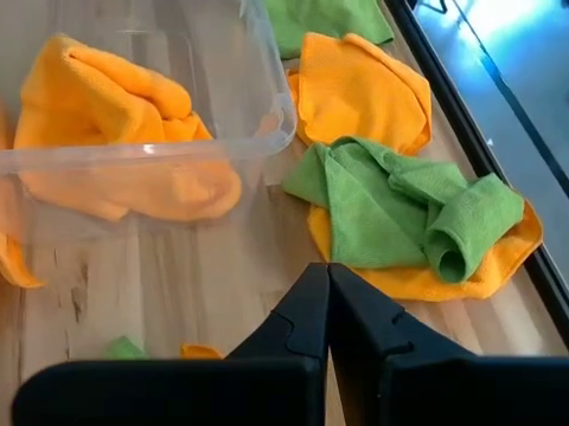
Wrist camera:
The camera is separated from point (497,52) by 2.22 m.
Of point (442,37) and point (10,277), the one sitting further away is point (442,37).
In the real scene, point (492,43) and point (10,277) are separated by 2.68 m, point to point.
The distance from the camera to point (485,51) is 2.21 m.
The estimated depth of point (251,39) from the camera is 0.34 m.
